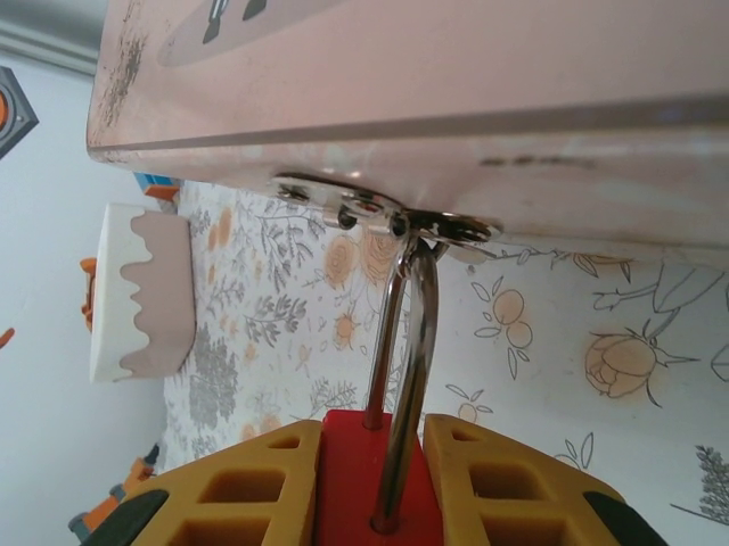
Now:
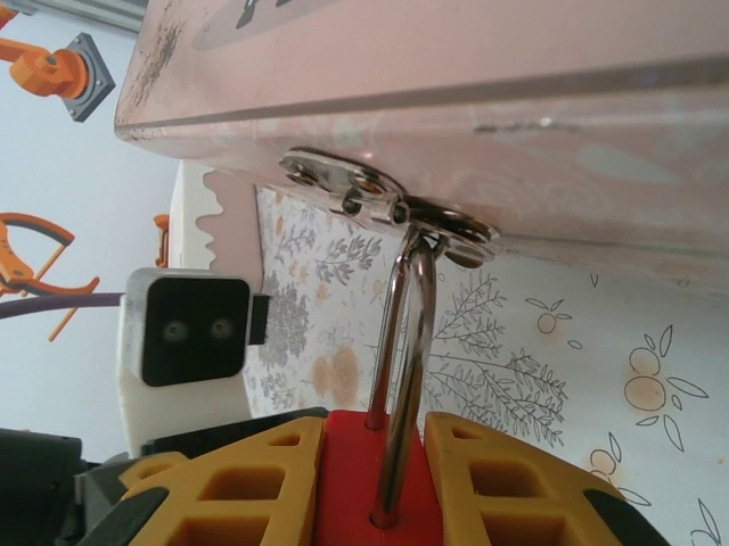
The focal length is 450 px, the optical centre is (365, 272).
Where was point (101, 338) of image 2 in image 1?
[14, 397]
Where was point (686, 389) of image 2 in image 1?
hidden
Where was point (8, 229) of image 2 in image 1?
out of view
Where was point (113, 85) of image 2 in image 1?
[36, 122]
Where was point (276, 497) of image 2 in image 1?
on the gripper
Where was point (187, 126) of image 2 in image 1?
moved
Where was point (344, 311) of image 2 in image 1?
[271, 375]
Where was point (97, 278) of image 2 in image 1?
[12, 329]
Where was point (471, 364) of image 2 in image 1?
hidden
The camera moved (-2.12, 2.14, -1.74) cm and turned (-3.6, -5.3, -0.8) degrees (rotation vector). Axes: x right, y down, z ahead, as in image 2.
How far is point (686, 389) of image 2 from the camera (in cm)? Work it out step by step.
Same point in image 1: hidden, so can't triangulate
Depth ~ 13.3 cm
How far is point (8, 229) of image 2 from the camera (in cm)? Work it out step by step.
Same point in image 1: out of view, so can't triangulate
Depth ~ 57.5 cm
